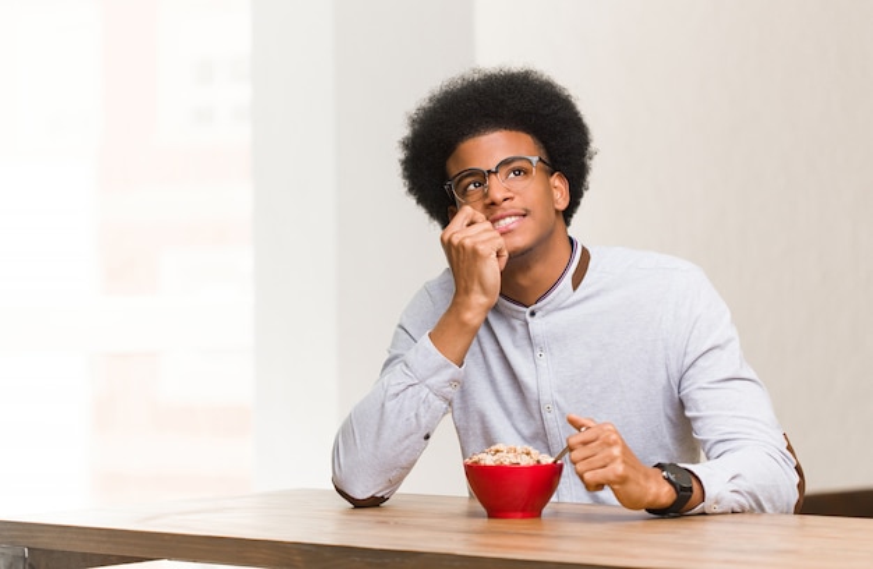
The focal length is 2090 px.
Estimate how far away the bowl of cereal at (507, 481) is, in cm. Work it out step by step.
Edge pixels: (463, 469), (563, 469)
True size ~ 12.4 cm
Size in the image = 563 - 463 = 100 px
Distance from the camera = focal length * true size / size in the image = 2090 * 12.4 / 100 = 259.2 cm
